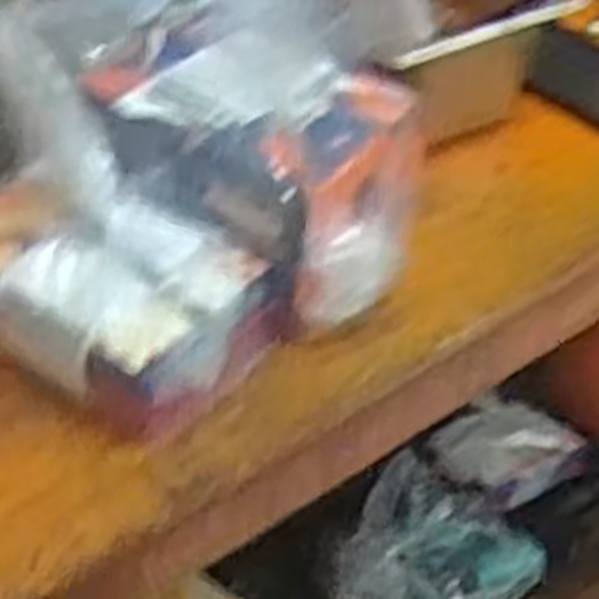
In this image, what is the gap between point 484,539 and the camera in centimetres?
139.6

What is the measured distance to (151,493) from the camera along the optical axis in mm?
663

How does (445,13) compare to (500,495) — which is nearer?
(445,13)

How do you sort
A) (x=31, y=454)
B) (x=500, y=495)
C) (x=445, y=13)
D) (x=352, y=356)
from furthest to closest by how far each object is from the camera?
1. (x=500, y=495)
2. (x=445, y=13)
3. (x=352, y=356)
4. (x=31, y=454)

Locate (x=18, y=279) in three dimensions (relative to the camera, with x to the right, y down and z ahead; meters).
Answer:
(-0.162, -0.011, 0.704)

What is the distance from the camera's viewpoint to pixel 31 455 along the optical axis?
0.67 m

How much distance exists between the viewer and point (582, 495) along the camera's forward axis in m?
1.54

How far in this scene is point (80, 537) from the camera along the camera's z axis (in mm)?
641

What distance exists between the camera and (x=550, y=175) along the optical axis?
2.905 feet

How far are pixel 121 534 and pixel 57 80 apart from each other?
0.28 metres

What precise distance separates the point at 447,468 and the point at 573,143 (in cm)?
61.0

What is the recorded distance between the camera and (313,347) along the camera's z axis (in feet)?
2.43

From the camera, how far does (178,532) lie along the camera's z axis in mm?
659

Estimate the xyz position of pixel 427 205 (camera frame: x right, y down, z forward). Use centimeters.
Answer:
(8.6, -6.3, 85.1)

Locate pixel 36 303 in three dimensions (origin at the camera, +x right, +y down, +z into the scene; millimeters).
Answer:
(-151, 2, 699)

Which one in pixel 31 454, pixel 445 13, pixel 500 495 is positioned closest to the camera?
pixel 31 454

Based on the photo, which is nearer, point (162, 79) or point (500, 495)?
point (162, 79)

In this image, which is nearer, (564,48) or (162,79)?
(162,79)

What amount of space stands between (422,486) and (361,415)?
0.66 meters

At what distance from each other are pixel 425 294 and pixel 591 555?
872mm

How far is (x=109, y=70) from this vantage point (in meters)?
0.77

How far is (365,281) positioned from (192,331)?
12.6cm

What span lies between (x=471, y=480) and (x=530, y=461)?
0.331 feet
